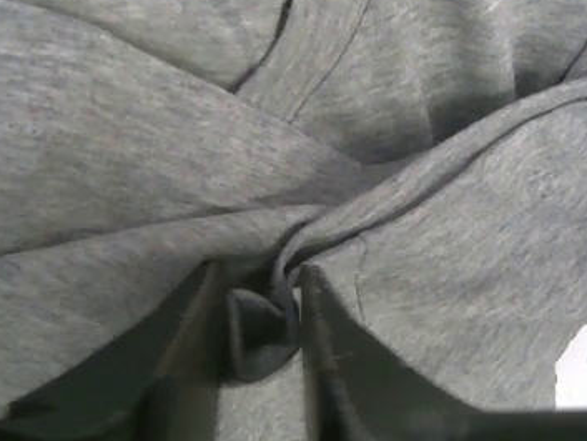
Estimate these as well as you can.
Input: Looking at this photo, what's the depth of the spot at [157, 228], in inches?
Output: 5.5 in
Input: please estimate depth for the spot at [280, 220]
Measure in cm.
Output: 15.2 cm
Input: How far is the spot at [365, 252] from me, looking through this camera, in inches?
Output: 6.2 in
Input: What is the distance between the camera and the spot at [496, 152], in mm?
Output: 166 mm
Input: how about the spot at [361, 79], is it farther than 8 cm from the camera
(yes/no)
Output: Yes
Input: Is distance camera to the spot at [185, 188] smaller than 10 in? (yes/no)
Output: Yes
